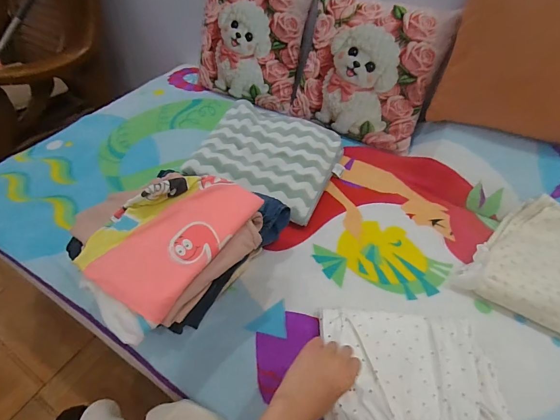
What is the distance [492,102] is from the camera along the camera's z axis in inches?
30.39

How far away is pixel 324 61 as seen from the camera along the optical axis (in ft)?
2.920

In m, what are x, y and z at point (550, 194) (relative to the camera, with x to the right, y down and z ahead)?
(0.590, -0.034, 0.712)

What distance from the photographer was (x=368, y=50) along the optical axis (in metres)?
0.818

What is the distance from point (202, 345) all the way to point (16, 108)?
49.35 inches

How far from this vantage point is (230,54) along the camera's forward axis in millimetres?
1018

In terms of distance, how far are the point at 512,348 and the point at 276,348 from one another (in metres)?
0.391

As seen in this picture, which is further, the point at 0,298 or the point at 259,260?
the point at 0,298

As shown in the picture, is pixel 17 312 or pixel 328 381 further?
pixel 17 312

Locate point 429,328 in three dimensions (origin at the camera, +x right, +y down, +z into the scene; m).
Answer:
(0.253, 0.201, 0.554)

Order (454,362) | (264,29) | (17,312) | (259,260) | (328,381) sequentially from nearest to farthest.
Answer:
(328,381) → (454,362) → (259,260) → (264,29) → (17,312)

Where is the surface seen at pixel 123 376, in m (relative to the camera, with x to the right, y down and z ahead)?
(-0.493, 0.525, 1.023)

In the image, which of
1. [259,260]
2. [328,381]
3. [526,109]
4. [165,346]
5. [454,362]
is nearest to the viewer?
[328,381]

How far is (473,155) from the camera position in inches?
30.15

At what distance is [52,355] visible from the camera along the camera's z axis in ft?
3.312

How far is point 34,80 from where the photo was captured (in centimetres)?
122.2

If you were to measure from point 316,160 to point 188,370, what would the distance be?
0.530m

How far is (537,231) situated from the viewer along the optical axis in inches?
27.54

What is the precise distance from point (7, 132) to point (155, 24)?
0.764 m

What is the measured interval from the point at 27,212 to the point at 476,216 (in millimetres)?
1067

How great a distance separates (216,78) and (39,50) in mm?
1076

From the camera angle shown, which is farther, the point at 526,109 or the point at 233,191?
the point at 526,109

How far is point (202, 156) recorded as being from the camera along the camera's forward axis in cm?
79.5
